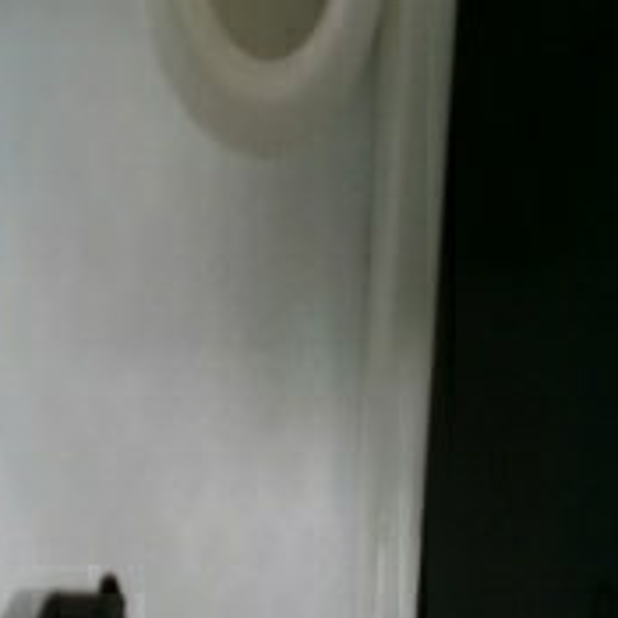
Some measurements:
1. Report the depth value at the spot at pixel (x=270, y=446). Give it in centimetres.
11.6
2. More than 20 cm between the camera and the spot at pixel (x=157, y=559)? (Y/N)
N
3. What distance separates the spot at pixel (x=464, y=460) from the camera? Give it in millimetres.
118
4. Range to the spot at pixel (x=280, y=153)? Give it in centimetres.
10.5
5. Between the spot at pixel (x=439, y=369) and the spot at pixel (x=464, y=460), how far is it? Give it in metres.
0.014
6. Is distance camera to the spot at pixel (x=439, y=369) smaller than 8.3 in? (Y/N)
Y
